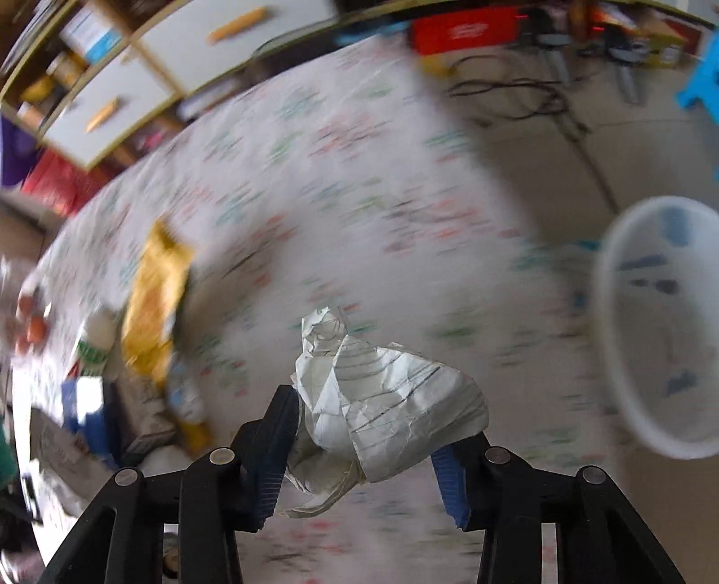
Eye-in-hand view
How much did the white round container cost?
Can't tell from the photo.
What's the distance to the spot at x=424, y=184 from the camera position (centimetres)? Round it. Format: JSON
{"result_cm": 18}
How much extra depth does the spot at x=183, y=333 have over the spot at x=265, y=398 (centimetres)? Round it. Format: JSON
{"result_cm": 3}
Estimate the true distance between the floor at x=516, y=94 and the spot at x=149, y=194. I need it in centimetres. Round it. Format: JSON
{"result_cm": 67}
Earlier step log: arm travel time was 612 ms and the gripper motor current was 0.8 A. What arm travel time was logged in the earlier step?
612 ms
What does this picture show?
A black two-fingered gripper is at a crumpled piece of paper above a table with a patterned cloth, with assorted items on the left and a white round container on the right.
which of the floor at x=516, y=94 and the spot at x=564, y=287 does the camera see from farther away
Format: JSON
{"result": "floor at x=516, y=94"}
